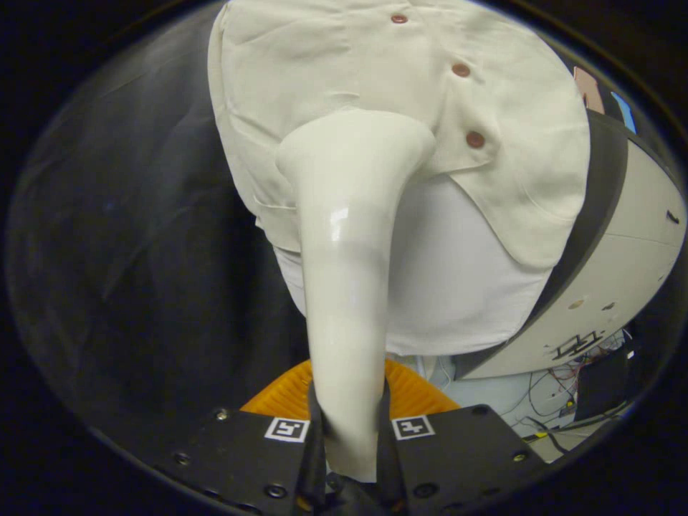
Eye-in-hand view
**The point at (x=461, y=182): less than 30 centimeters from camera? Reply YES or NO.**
YES

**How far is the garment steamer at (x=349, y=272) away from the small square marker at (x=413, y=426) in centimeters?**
Roughly 7.0 centimeters

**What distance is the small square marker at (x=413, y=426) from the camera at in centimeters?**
Roughly 5.7 centimeters

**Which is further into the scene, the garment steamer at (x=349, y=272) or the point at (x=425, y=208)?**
The point at (x=425, y=208)

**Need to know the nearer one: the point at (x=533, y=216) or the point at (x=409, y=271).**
The point at (x=533, y=216)

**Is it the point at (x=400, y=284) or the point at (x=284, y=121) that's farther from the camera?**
The point at (x=400, y=284)

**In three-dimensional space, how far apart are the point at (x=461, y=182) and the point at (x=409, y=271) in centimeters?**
Roughly 11.1 centimeters

